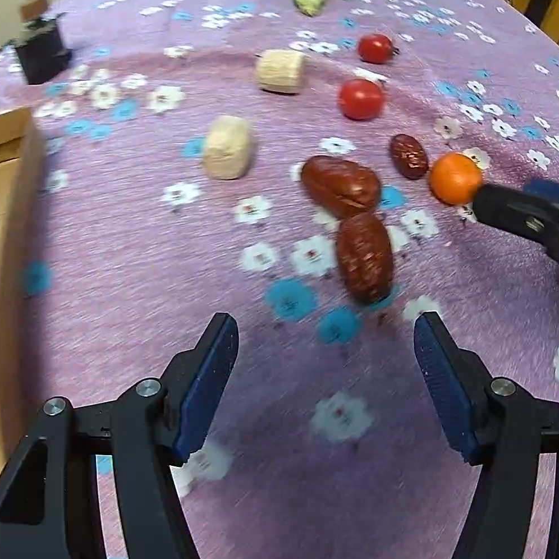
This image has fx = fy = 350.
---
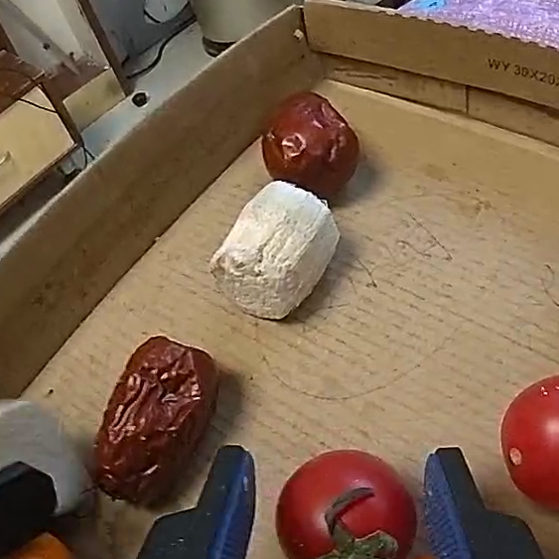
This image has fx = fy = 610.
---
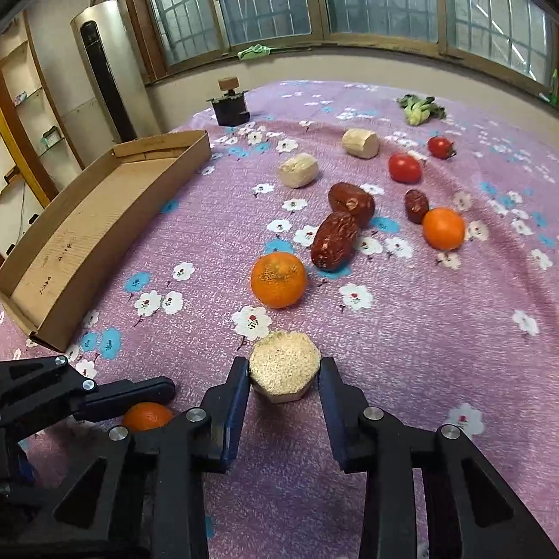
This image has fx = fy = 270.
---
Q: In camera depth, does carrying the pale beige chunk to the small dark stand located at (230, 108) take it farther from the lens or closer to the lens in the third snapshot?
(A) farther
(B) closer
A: A
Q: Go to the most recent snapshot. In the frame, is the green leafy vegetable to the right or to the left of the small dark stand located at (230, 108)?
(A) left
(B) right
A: B
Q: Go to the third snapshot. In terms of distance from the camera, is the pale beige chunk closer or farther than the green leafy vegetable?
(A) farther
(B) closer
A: B
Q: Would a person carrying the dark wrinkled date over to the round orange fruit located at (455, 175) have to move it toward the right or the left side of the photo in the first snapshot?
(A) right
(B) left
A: A
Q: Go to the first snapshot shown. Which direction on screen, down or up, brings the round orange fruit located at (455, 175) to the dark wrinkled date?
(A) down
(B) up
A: A
